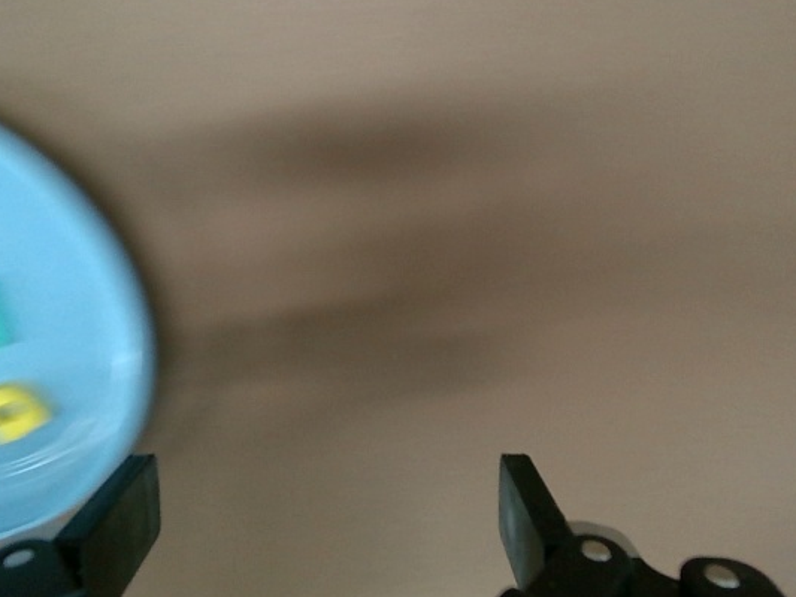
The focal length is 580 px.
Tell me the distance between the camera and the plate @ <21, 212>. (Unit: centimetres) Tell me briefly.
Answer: Approximately 22.4 cm.
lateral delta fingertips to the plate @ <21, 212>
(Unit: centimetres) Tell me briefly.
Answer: Roughly 12.5 cm to the left.
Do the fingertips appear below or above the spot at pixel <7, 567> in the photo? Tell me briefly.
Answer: The fingertips appear above the spot at pixel <7, 567> in the photo.
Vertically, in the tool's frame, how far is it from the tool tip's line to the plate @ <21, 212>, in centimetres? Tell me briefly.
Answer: A correction of 7.1 cm up.
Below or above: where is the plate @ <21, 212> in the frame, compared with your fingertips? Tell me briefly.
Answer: The plate @ <21, 212> appears above the fingertips in the frame.
